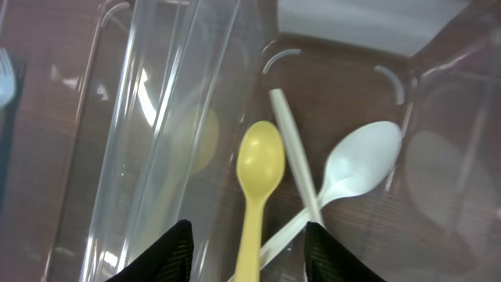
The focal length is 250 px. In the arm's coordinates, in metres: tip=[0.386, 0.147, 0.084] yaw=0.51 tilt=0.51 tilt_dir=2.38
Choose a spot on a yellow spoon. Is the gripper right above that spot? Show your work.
Yellow spoon: at (261, 157)
Spot straight below the gripper: (267, 197)
Gap right in the image ≈ -0.003 m
Gap up in the image ≈ 0.027 m
Image right, in the arm's axes = (cos(yaw), sin(yaw)) = (cos(0.51), sin(0.51)) = (0.873, 0.488)
Image up, in the arm's axes = (-sin(yaw), cos(yaw)) = (-0.488, 0.873)
Move = gap right × image right + gap up × image up = -0.003 × (0.873, 0.488) + 0.027 × (-0.488, 0.873) = (-0.016, 0.022) m
Goal = tip + move = (0.386, 0.147) + (-0.016, 0.022) = (0.370, 0.169) m
Length of the move = √((-0.016)² + 0.022²) = 0.027 m
Lined up (within 0.02 m)? 0.027 ≥ 0.02, so no
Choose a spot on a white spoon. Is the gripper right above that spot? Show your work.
White spoon: at (362, 157)
Spot straight below the gripper: (267, 197)
Gap right in the image ≈ 0.063 m
Gap up in the image ≈ 0.028 m
Image right, in the arm's axes = (cos(yaw), sin(yaw)) = (cos(0.51), sin(0.51)) = (0.873, 0.488)
Image up, in the arm's axes = (-sin(yaw), cos(yaw)) = (-0.488, 0.873)
Move = gap right × image right + gap up × image up = 0.063 × (0.873, 0.488) + 0.028 × (-0.488, 0.873) = (0.041, 0.055) m
Goal = tip + move = (0.386, 0.147) + (0.041, 0.055) = (0.427, 0.202) m
Length of the move = √(0.041² + 0.055²) = 0.069 m
Lined up (within 0.02 m)? 0.069 ≥ 0.02, so no
